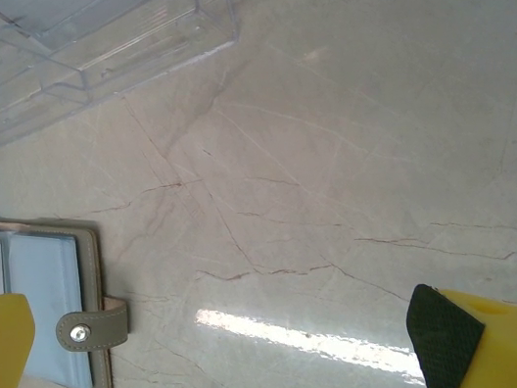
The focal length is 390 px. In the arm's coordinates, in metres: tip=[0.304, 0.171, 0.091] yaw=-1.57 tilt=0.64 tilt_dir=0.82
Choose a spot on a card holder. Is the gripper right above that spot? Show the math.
Card holder: pixel (48, 263)
Going straight down, the gripper lands at: (313, 241)
Offset right in the image ~ -0.160 m
Offset up in the image ~ -0.028 m
Image right, in the arm's axes = (cos(yaw), sin(yaw)) = (cos(-1.57), sin(-1.57)) = (0.001, -1.000)
Image up, in the arm's axes = (-sin(yaw), cos(yaw)) = (1.000, 0.001)
Move = offset right * image right + offset up * image up = -0.160 * (0.001, -1.000) + (-0.028) * (1.000, 0.001) = (-0.028, 0.160) m
Goal = tip + move = (0.304, 0.171) + (-0.028, 0.160) = (0.276, 0.331) m
Distance to move = sqrt((-0.028)**2 + 0.160**2) = 0.162 m
Lined up (within 0.02 m)? 0.162 >= 0.02, so no
